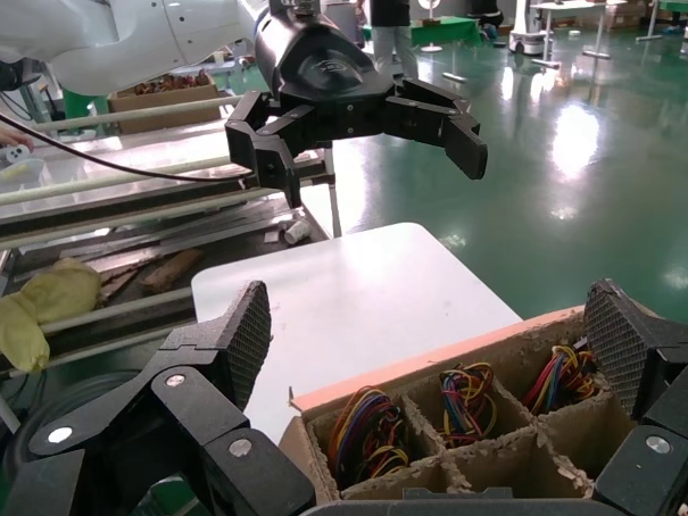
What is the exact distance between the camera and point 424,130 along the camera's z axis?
1.080 feet

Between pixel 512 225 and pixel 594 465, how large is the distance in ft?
8.130

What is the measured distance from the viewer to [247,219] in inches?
80.02

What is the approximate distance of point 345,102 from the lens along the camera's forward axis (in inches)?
13.26

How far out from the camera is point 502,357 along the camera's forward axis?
1.659ft

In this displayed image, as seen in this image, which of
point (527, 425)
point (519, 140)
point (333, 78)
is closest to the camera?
point (333, 78)

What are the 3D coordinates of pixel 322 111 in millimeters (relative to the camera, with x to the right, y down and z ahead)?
(-14, -99, 340)

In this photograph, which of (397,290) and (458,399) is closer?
(458,399)

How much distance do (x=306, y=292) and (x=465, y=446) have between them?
65.7 cm

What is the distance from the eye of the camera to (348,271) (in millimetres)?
1104

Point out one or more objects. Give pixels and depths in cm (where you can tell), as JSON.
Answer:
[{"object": "white table", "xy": [353, 296], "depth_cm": 102.0}, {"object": "cardboard box", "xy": [498, 432]}]

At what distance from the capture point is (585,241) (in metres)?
2.591

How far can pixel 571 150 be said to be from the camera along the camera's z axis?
12.087ft

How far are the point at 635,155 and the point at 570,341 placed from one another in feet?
12.071

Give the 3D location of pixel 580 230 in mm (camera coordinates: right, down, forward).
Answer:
(1345, -159, 2700)

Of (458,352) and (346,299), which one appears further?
(346,299)

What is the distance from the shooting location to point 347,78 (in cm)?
34.1

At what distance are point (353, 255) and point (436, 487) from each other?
788 mm
